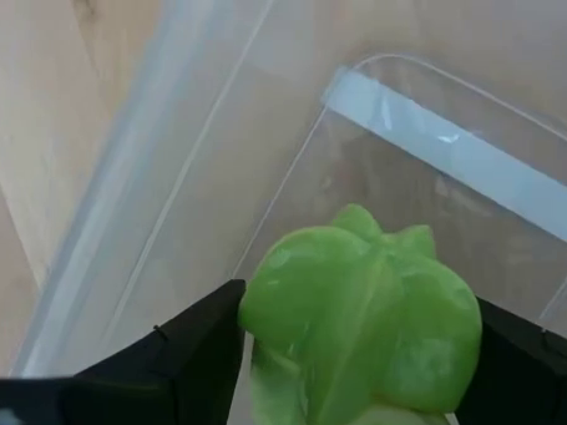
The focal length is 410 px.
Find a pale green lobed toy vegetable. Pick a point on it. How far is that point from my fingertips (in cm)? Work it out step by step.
Where the fingertips would meet: at (333, 295), depth ≈ 10.9 cm
Pale green lobed toy vegetable: at (360, 315), depth ≈ 7.7 cm
Ahead = object depth - fingertip depth = 7.7 - 10.9 = -3.2 cm
Right of the fingertips ≈ 0.2 cm
Down from the fingertips ≈ -0.2 cm
Straight-line distance = sqrt(ahead^2 + right^2 + down^2) = sqrt((-3.2)^2 + 0.2^2 + (-0.2)^2) = 3.2 cm
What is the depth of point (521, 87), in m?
0.10
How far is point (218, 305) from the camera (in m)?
0.09
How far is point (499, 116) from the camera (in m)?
0.10
